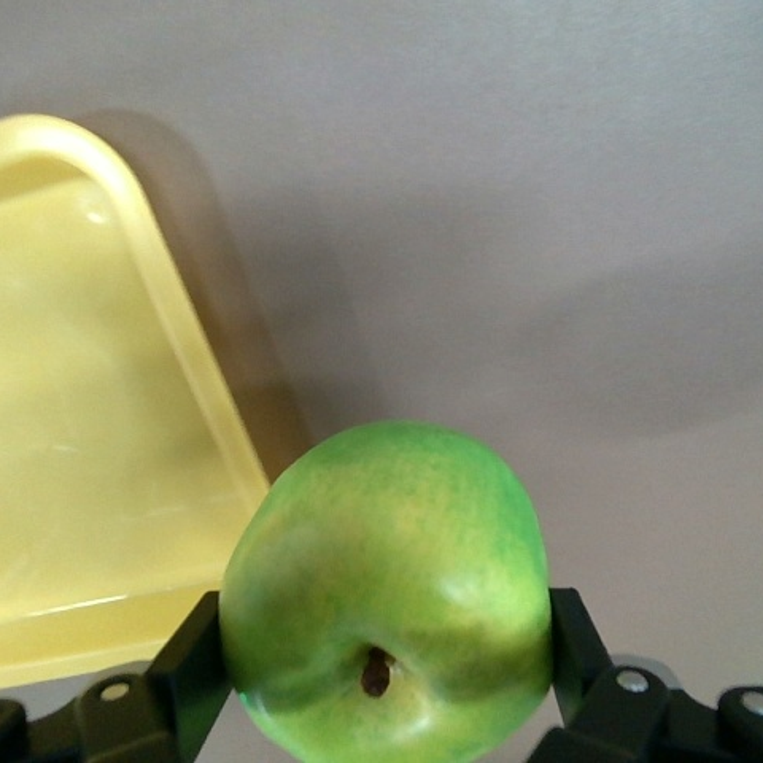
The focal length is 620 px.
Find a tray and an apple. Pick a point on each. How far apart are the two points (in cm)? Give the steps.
Tray: pixel (65, 415), depth ≈ 30.2 cm
Apple: pixel (391, 582), depth ≈ 12.3 cm
Difference across the image ≈ 17.5 cm
Depth difference = 30.2 - 12.3 = 17.9 cm
Distance = sqrt(difference across the image^2 + depth difference^2) = sqrt(17.5^2 + 17.9^2) = 25.0 cm
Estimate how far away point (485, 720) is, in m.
0.129
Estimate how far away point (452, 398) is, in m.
0.296
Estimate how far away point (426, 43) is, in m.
0.235
